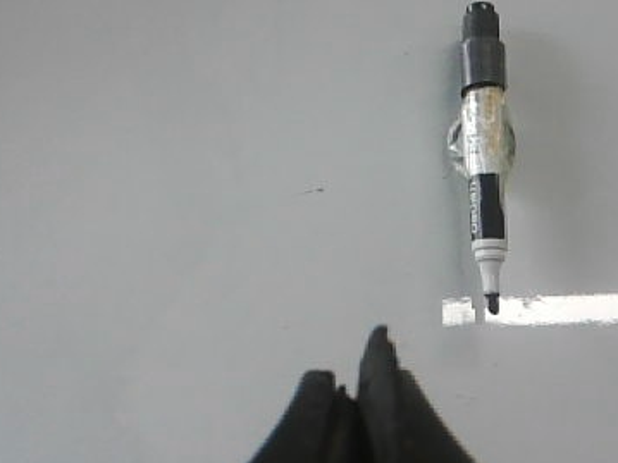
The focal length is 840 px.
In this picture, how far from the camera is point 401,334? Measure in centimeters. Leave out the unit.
36.7
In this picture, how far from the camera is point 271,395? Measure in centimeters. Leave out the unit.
36.7
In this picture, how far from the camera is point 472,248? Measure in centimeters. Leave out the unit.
34.8
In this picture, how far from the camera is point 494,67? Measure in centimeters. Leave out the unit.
36.0
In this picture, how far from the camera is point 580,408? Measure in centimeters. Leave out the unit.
35.2
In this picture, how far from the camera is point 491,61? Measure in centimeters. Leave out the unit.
36.0
